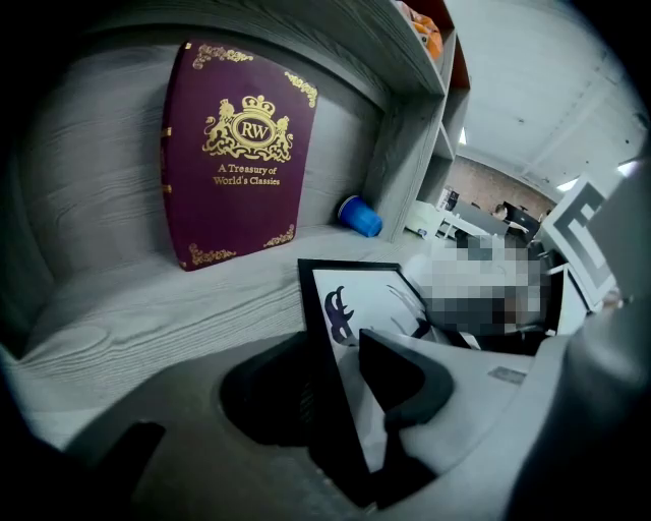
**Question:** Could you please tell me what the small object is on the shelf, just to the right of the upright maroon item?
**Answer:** A blue cup

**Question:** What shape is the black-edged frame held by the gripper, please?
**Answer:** The black-edged frame is rectangular.

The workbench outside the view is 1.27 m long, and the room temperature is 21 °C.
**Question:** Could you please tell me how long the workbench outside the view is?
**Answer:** The workbench is 1.27 m long.

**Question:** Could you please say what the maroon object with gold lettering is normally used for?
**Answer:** It is a book, which is normally used for reading.

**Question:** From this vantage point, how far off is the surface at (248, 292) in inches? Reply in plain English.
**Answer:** The estimated depth of the surface at (248, 292) from the camera is 5.4 in.

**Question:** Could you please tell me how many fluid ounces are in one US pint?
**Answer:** 16 US fluid ounces

